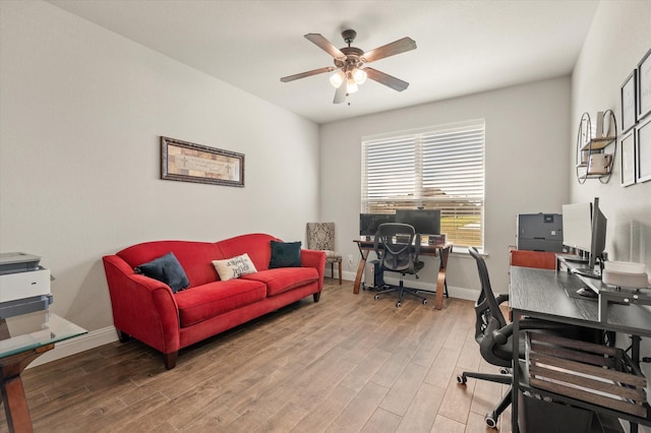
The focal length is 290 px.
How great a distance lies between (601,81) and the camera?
2189 millimetres

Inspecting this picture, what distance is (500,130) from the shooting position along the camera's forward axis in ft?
12.4

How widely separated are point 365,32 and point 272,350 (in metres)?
2.93

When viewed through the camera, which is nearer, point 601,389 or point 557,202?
point 601,389

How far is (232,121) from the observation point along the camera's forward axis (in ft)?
12.4

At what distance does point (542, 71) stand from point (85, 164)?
15.6 feet

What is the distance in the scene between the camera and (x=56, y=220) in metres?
2.36

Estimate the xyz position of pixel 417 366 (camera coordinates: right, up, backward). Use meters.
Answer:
(0.71, -1.16, -2.26)

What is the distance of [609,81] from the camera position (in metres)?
2.01

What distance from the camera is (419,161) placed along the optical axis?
441 cm

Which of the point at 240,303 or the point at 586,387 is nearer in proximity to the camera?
the point at 586,387

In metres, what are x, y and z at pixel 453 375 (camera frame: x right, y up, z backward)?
(0.93, -1.16, -2.13)

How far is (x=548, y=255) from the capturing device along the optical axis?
276cm

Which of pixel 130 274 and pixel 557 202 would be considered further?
pixel 557 202

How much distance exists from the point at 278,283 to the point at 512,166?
3254mm

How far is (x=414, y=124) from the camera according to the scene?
14.5 feet

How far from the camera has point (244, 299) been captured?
280 cm

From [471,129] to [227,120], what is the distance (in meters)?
3.27

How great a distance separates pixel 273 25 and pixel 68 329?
102 inches

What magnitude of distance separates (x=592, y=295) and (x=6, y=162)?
12.6 ft

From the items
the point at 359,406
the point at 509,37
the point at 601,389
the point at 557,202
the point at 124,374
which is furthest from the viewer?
the point at 557,202

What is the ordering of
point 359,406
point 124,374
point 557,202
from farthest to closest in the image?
point 557,202, point 124,374, point 359,406

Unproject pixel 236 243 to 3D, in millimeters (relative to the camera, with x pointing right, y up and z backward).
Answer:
(-1120, -339, -3668)
